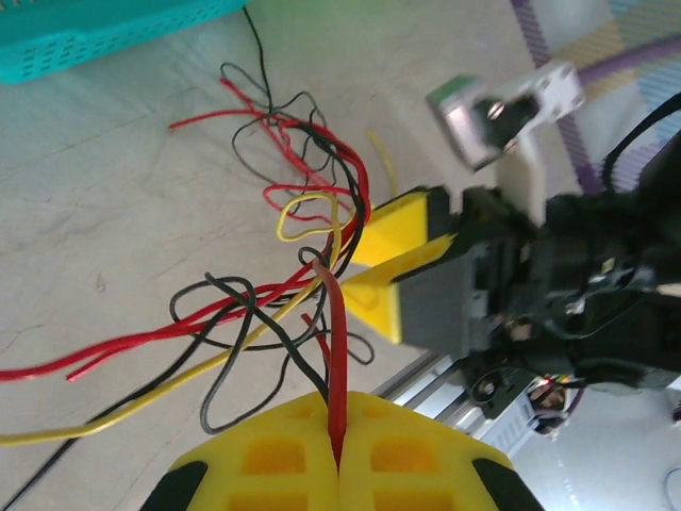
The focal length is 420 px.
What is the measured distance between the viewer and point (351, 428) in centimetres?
7.3

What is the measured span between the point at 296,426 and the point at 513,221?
17.0 centimetres

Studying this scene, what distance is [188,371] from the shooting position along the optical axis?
26.7 centimetres

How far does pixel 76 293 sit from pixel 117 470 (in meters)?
0.111

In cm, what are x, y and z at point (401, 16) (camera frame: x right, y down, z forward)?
(7.2, -25.9, 44.6)

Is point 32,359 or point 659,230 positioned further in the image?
point 32,359

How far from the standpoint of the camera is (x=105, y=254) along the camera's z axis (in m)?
0.267

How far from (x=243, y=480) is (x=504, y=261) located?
16.3 centimetres

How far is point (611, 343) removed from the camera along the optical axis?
345 mm

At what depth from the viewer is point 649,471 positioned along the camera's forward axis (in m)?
0.558

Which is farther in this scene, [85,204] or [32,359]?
[85,204]

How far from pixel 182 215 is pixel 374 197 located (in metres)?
0.173

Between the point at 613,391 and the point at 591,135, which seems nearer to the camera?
the point at 613,391

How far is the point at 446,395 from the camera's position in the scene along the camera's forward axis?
1.302ft

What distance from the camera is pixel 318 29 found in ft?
1.263

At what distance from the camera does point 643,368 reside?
0.328 m

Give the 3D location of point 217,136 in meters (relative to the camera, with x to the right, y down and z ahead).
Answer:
(-0.089, -0.092, 0.319)
